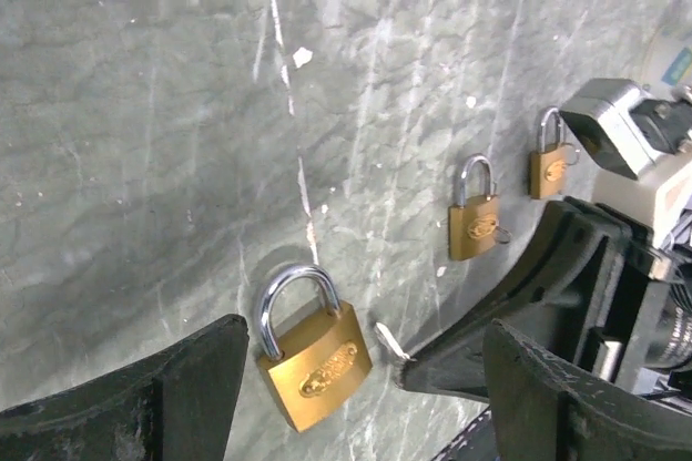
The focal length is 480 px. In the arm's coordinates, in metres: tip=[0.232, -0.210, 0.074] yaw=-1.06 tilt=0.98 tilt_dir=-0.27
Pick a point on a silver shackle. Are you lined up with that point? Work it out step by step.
Silver shackle: at (295, 272)
Going straight down, the gripper lands at: (271, 290)
Error right in the image: about 0.012 m
Error up in the image: about 0.005 m
Image right, in the arm's axes = (cos(yaw), sin(yaw)) = (cos(-1.06), sin(-1.06)) = (0.489, -0.872)
Image up, in the arm's axes = (-sin(yaw), cos(yaw)) = (0.872, 0.489)
Move = error right * image right + error up * image up = 0.012 * (0.489, -0.872) + 0.005 * (0.872, 0.489) = (0.010, -0.008) m
Target = tip + move = (0.232, -0.210) + (0.010, -0.008) = (0.242, -0.218) m
Length of the move = sqrt(0.010^2 + (-0.008)^2) = 0.013 m
Lined up (within 0.02 m)? 0.013 < 0.02, so yes
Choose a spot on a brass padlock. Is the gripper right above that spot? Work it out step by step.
Brass padlock: at (314, 365)
Going straight down, the gripper lands at: (271, 290)
Error right in the image: about 0.016 m
Error up in the image: about -0.035 m
Image right, in the arm's axes = (cos(yaw), sin(yaw)) = (cos(-1.06), sin(-1.06)) = (0.489, -0.872)
Image up, in the arm's axes = (-sin(yaw), cos(yaw)) = (0.872, 0.489)
Move = error right * image right + error up * image up = 0.016 * (0.489, -0.872) + (-0.035) * (0.872, 0.489) = (-0.023, -0.031) m
Target = tip + move = (0.232, -0.210) + (-0.023, -0.031) = (0.209, -0.241) m
Length of the move = sqrt((-0.023)^2 + (-0.031)^2) = 0.039 m
Lined up (within 0.02 m)? 0.039 >= 0.02, so no
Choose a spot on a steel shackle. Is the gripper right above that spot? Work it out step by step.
Steel shackle: at (546, 115)
Going straight down, the gripper lands at: (271, 290)
Error right in the image: about 0.207 m
Error up in the image: about 0.073 m
Image right, in the arm's axes = (cos(yaw), sin(yaw)) = (cos(-1.06), sin(-1.06)) = (0.489, -0.872)
Image up, in the arm's axes = (-sin(yaw), cos(yaw)) = (0.872, 0.489)
Move = error right * image right + error up * image up = 0.207 * (0.489, -0.872) + 0.073 * (0.872, 0.489) = (0.165, -0.145) m
Target = tip + move = (0.232, -0.210) + (0.165, -0.145) = (0.397, -0.355) m
Length of the move = sqrt(0.165^2 + (-0.145)^2) = 0.220 m
Lined up (within 0.02 m)? 0.220 >= 0.02, so no
